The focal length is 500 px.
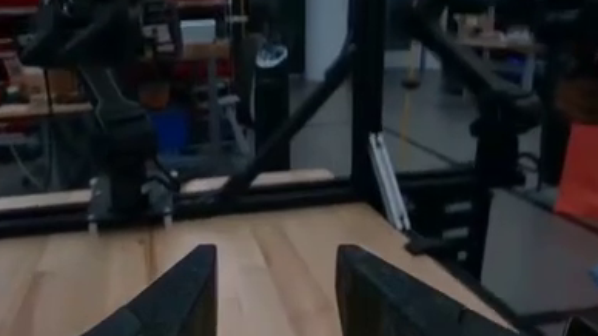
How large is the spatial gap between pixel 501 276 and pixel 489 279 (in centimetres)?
7.7

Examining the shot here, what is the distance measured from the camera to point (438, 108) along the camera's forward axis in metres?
4.678

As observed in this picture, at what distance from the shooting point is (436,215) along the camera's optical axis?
84.4cm

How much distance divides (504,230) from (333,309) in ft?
8.762

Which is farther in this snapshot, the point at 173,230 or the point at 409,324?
the point at 173,230

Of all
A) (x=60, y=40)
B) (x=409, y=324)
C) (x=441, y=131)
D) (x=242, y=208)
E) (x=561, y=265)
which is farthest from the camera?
(x=441, y=131)

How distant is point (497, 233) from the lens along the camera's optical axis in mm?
2883

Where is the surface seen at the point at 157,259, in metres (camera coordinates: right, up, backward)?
(-0.178, -0.116, -0.611)

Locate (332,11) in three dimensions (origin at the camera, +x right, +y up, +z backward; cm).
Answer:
(30.7, 152.4, -499.2)

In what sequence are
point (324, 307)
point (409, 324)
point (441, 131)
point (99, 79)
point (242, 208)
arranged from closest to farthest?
1. point (409, 324)
2. point (324, 307)
3. point (99, 79)
4. point (242, 208)
5. point (441, 131)

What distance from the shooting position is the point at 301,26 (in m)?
4.962

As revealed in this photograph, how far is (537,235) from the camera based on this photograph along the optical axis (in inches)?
113.01

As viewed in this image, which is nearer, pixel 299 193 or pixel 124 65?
pixel 124 65

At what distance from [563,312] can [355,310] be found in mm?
2365

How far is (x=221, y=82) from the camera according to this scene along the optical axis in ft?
10.487

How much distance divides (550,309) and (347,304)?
2.365 m

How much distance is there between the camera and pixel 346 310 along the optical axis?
100mm

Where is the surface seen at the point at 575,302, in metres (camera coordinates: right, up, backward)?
(1.147, -0.566, -2.205)

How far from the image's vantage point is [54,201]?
80.8 cm

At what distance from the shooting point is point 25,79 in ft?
9.163

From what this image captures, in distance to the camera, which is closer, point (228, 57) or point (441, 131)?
point (228, 57)

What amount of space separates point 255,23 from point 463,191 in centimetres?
430.4

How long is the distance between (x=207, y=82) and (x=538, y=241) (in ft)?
6.612
